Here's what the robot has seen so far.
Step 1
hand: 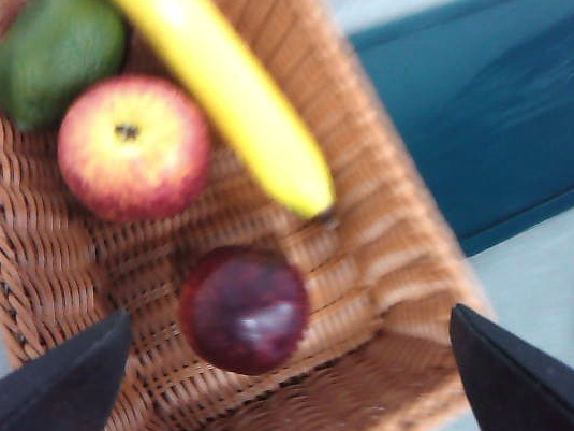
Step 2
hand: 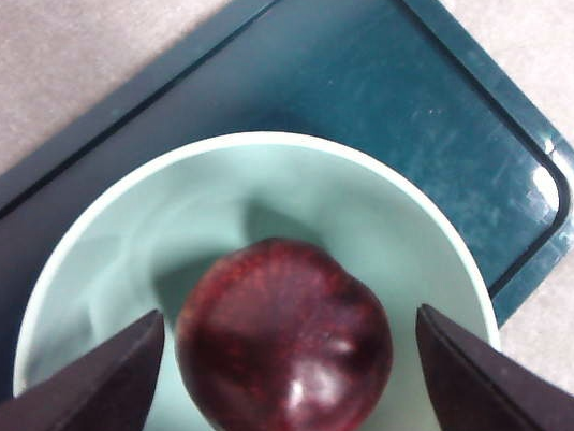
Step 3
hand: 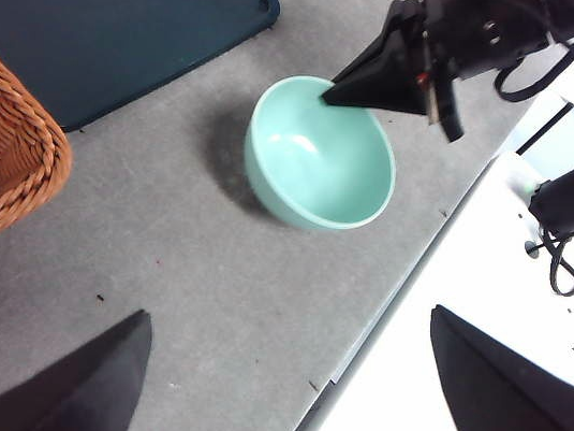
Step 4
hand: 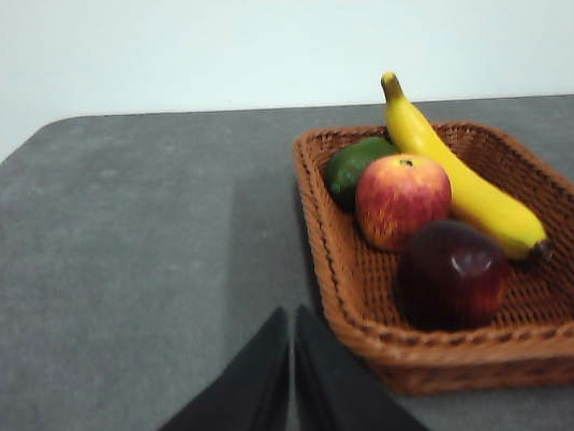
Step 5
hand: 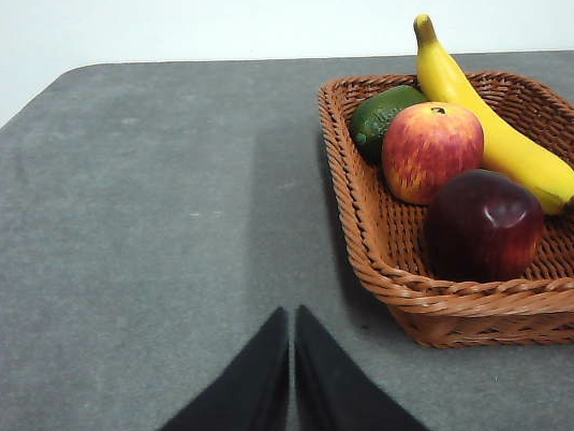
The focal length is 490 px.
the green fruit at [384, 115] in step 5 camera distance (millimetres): 381
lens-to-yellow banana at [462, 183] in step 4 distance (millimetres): 379
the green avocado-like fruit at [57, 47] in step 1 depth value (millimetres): 240
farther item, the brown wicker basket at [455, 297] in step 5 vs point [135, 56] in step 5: point [135, 56] in step 5
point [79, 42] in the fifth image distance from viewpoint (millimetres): 676
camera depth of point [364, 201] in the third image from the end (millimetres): 379
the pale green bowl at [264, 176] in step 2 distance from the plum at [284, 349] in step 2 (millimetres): 56
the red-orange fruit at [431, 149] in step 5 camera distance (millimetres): 318
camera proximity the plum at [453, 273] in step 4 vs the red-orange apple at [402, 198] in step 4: plum
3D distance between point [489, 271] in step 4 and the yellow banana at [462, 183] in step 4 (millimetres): 131
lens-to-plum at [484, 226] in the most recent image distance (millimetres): 256
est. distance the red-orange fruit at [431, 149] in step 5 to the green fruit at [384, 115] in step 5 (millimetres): 75
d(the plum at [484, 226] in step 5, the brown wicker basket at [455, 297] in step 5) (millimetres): 63
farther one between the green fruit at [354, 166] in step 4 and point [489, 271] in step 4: green fruit at [354, 166] in step 4
